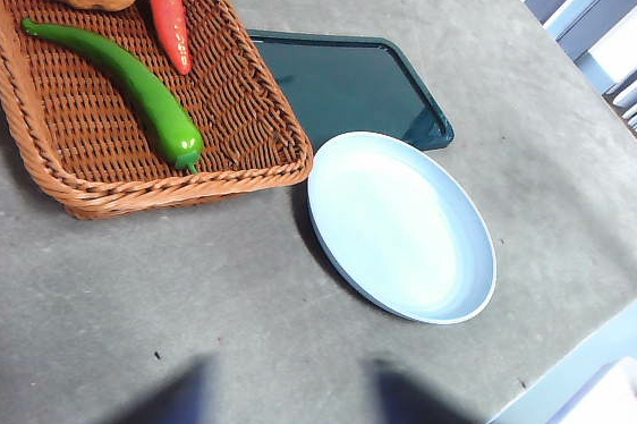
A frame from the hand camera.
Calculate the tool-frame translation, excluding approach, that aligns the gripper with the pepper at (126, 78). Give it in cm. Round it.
Go 12 cm to the left and 7 cm up.
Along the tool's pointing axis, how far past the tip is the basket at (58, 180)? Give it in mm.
That'd be 159 mm.
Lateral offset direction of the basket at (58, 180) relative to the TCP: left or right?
The basket at (58, 180)? left.
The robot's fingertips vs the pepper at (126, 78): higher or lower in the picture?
In the picture, the robot's fingertips appear lower than the pepper at (126, 78).
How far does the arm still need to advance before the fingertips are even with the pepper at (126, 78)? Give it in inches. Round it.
11 in in the pointing direction.
